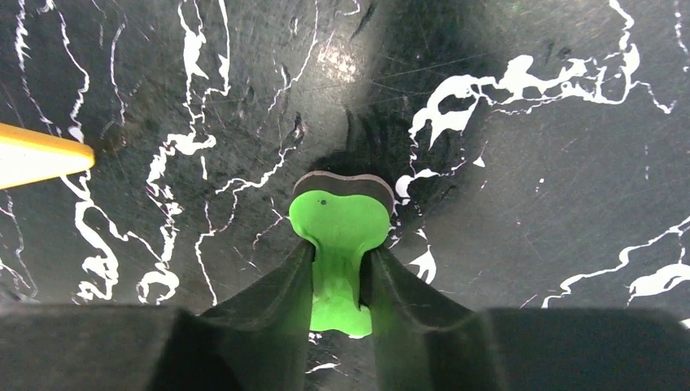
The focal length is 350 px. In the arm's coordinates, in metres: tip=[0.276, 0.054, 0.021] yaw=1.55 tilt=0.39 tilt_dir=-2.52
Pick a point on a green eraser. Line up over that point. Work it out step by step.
Green eraser: at (340, 220)
Spot straight below the gripper: (332, 228)
Offset right in the picture ≈ 0.010 m
Offset up in the picture ≈ 0.021 m
Picture right, in the arm's axes = (cos(yaw), sin(yaw)) = (cos(1.55), sin(1.55)) = (0.021, 1.000)
Picture up, in the arm's axes = (-sin(yaw), cos(yaw)) = (-1.000, 0.021)
Move = offset right × picture right + offset up × picture up = 0.010 × (0.021, 1.000) + 0.021 × (-1.000, 0.021) = (-0.021, 0.010) m
Target = tip + move = (0.276, 0.054) + (-0.021, 0.010) = (0.255, 0.064) m
Distance to move = √((-0.021)² + 0.010²) = 0.023 m
Lined up before moving (within 0.02 m)? 0.023 ≥ 0.02, so no
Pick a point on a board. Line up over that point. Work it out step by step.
Board: at (37, 155)
Spot straight below the gripper: (332, 228)
Offset right in the picture ≈ -0.102 m
Offset up in the picture ≈ 0.040 m
Picture right, in the arm's axes = (cos(yaw), sin(yaw)) = (cos(1.55), sin(1.55)) = (0.021, 1.000)
Picture up, in the arm's axes = (-sin(yaw), cos(yaw)) = (-1.000, 0.021)
Move = offset right × picture right + offset up × picture up = -0.102 × (0.021, 1.000) + 0.040 × (-1.000, 0.021) = (-0.042, -0.101) m
Target = tip + move = (0.276, 0.054) + (-0.042, -0.101) = (0.234, -0.047) m
Distance to move = √((-0.042)² + (-0.101)²) = 0.109 m
Lined up before moving (within 0.02 m)? 0.109 ≥ 0.02, so no
